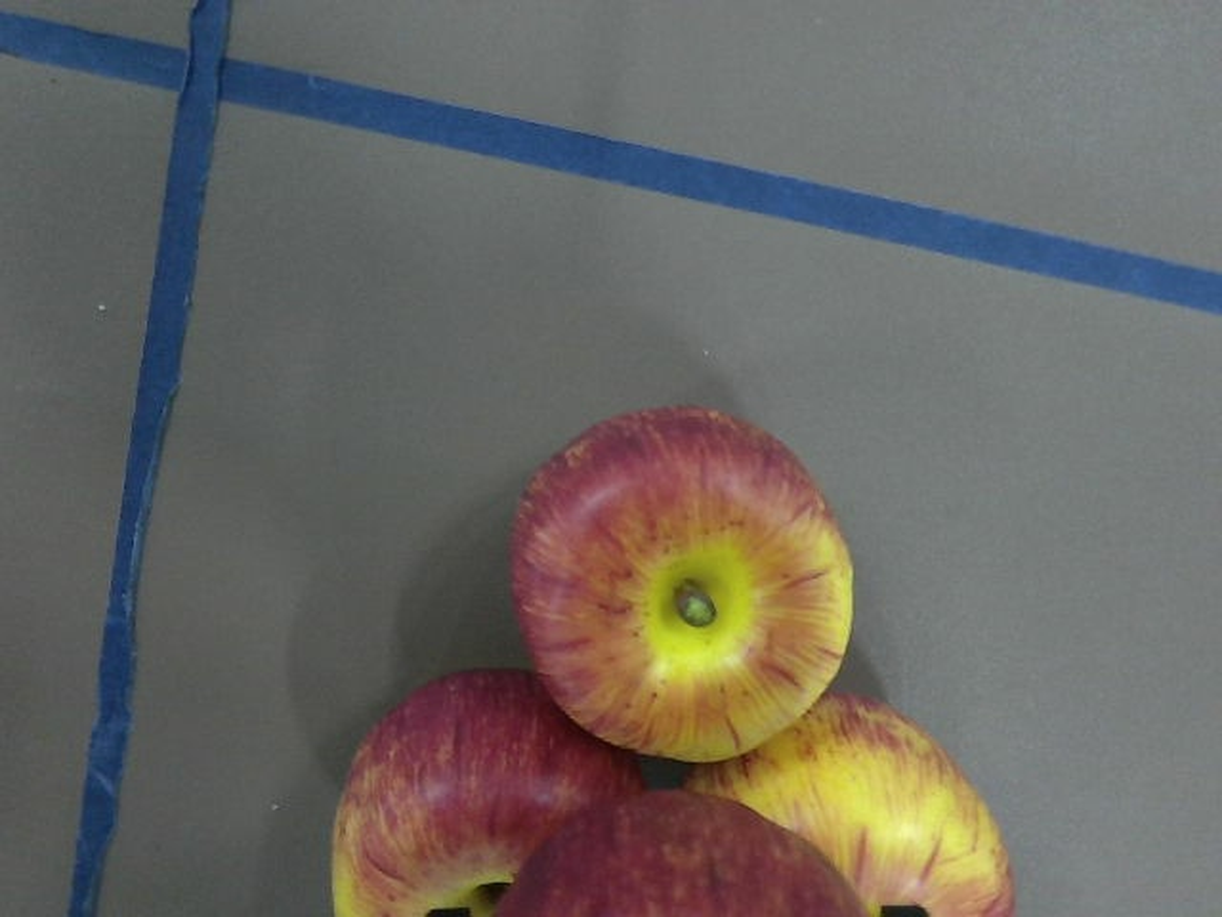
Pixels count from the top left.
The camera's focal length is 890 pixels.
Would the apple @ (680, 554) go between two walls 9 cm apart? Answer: yep
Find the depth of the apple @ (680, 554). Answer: 0.163 m.
